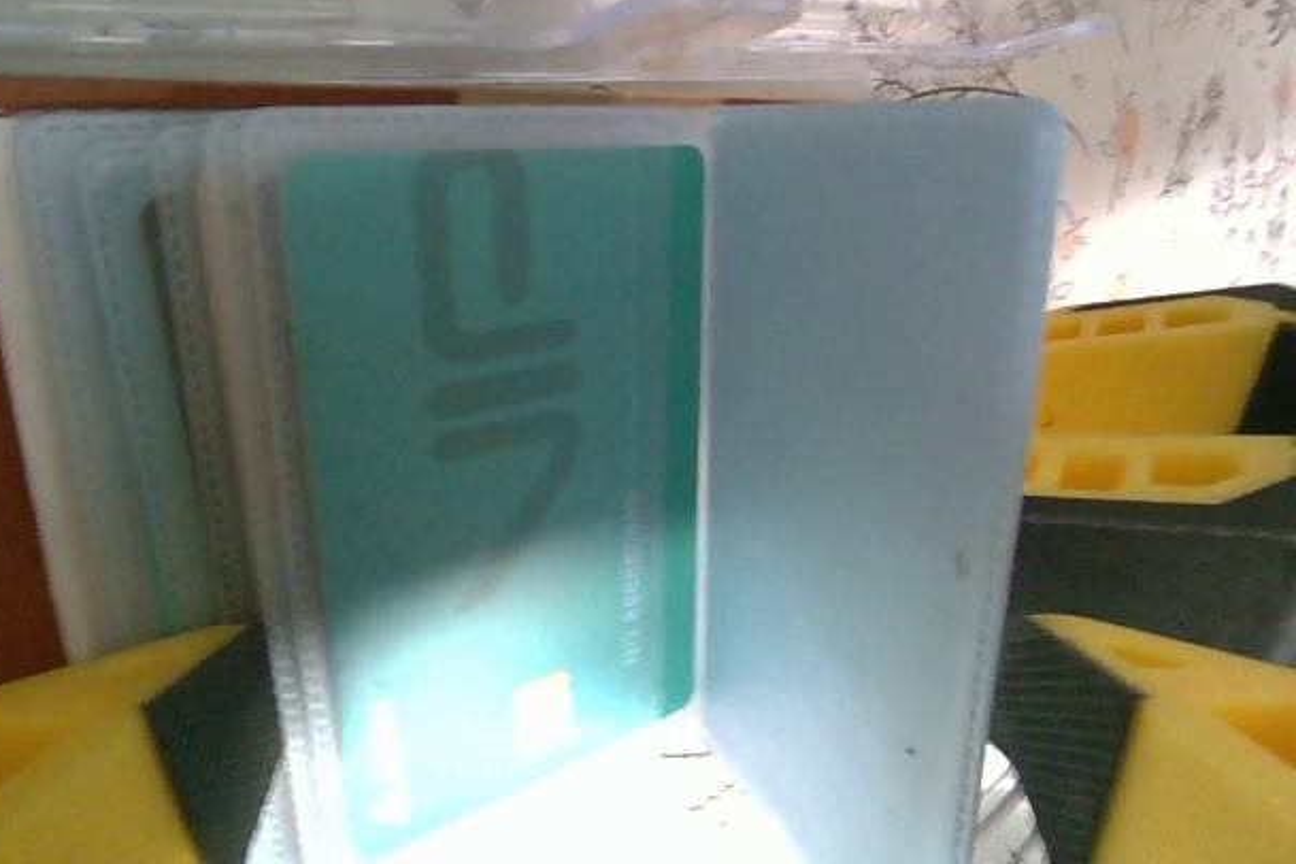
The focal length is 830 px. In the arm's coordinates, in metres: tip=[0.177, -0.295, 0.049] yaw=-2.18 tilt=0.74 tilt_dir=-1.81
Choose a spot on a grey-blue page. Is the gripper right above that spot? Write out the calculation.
Grey-blue page: pixel (871, 482)
Spot straight below the gripper: (546, 598)
Error right in the image ≈ 0.021 m
Error up in the image ≈ 0.020 m
Image right, in the arm's axes = (cos(yaw), sin(yaw)) = (cos(-2.18), sin(-2.18)) = (-0.572, -0.820)
Image up, in the arm's axes = (-sin(yaw), cos(yaw)) = (0.820, -0.572)
Move = error right * image right + error up * image up = 0.021 * (-0.572, -0.820) + 0.020 * (0.820, -0.572) = (0.004, -0.029) m
New position = tip + move = (0.177, -0.295) + (0.004, -0.029) = (0.181, -0.324) m
Distance to move = sqrt(0.004^2 + (-0.029)^2) = 0.029 m
Lined up (within 0.02 m)? 0.029 >= 0.02, so no
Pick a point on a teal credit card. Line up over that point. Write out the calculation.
Teal credit card: pixel (499, 482)
Spot straight below the gripper: (546, 598)
Error right in the image ≈ -0.007 m
Error up in the image ≈ 0.017 m
Image right, in the arm's axes = (cos(yaw), sin(yaw)) = (cos(-2.18), sin(-2.18)) = (-0.572, -0.820)
Image up, in the arm's axes = (-sin(yaw), cos(yaw)) = (0.820, -0.572)
Move = error right * image right + error up * image up = -0.007 * (-0.572, -0.820) + 0.017 * (0.820, -0.572) = (0.018, -0.004) m
New position = tip + move = (0.177, -0.295) + (0.018, -0.004) = (0.195, -0.299) m
Distance to move = sqrt(0.018^2 + (-0.004)^2) = 0.018 m
Lined up to begin with (within 0.02 m)? 0.018 < 0.02, so yes
